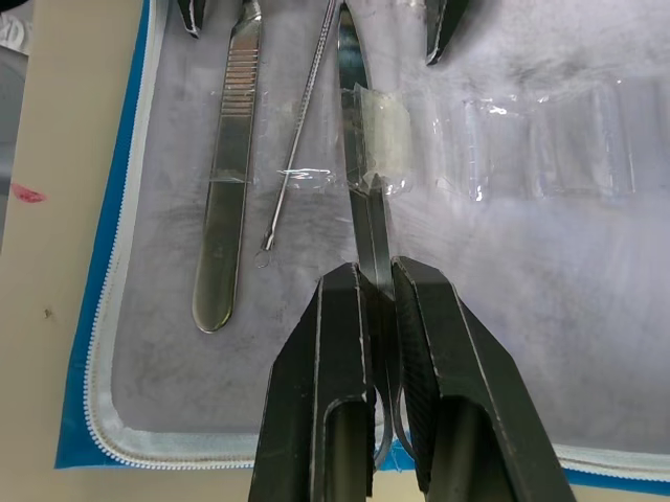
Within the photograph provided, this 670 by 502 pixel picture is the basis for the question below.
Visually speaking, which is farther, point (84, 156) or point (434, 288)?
point (84, 156)

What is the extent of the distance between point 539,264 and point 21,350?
143mm

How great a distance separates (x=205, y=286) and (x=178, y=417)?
34mm

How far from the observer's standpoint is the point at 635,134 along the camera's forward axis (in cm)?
12.1

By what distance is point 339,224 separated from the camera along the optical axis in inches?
4.51

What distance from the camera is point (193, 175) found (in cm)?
11.3

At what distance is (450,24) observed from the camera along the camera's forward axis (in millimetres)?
123

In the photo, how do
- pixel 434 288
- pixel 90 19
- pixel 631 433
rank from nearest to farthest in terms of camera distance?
pixel 434 288 → pixel 631 433 → pixel 90 19

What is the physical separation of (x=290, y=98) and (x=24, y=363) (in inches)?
4.04

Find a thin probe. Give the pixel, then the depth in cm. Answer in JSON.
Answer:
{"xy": [297, 131], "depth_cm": 11.9}

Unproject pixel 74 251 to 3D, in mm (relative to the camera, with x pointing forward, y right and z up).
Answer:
(113, -72, -1)

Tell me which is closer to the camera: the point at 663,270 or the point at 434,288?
the point at 434,288

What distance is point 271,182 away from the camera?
0.380ft

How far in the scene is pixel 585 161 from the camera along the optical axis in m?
0.120

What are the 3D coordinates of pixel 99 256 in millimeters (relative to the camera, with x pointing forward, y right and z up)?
(112, -65, -3)

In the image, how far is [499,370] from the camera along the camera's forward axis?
0.063 m

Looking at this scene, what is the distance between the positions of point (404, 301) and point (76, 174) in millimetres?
100

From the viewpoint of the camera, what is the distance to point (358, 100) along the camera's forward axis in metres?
0.121
